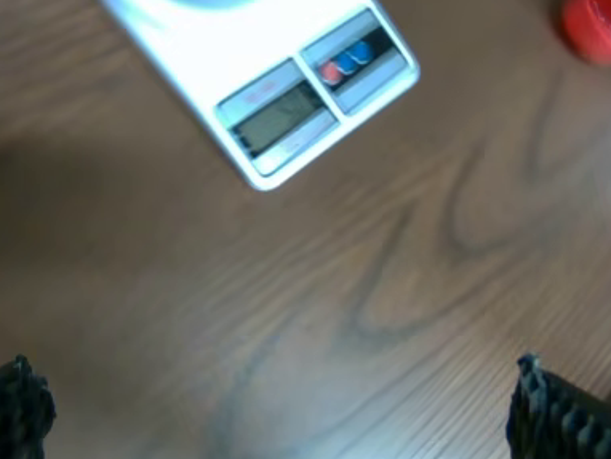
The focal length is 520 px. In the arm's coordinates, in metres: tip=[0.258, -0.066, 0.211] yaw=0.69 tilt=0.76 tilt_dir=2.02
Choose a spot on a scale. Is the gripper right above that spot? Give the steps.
Scale: pixel (288, 61)
Going straight down, the gripper lands at: (194, 372)
Offset right in the picture ~ 0.048 m
Offset up in the picture ~ 0.196 m
Picture right, in the arm's axes = (cos(yaw), sin(yaw)) = (cos(0.69), sin(0.69)) = (0.771, 0.637)
Picture up, in the arm's axes = (-sin(yaw), cos(yaw)) = (-0.637, 0.771)
Move = offset right * picture right + offset up * picture up = 0.048 * (0.771, 0.637) + 0.196 * (-0.637, 0.771) = (-0.088, 0.182) m
New position = tip + move = (0.258, -0.066) + (-0.088, 0.182) = (0.170, 0.116) m
Distance to move = sqrt((-0.088)**2 + 0.182**2) = 0.202 m
Lined up (within 0.02 m)? 0.202 >= 0.02, so no
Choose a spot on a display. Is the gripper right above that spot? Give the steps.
Display: pixel (296, 104)
Going straight down, the gripper lands at: (194, 372)
Offset right in the picture ~ 0.055 m
Offset up in the picture ~ 0.169 m
Picture right, in the arm's axes = (cos(yaw), sin(yaw)) = (cos(0.69), sin(0.69)) = (0.771, 0.637)
Picture up, in the arm's axes = (-sin(yaw), cos(yaw)) = (-0.637, 0.771)
Move = offset right * picture right + offset up * picture up = 0.055 * (0.771, 0.637) + 0.169 * (-0.637, 0.771) = (-0.065, 0.165) m
New position = tip + move = (0.258, -0.066) + (-0.065, 0.165) = (0.193, 0.099) m
Distance to move = sqrt((-0.065)**2 + 0.165**2) = 0.177 m
Lined up (within 0.02 m)? 0.177 >= 0.02, so no
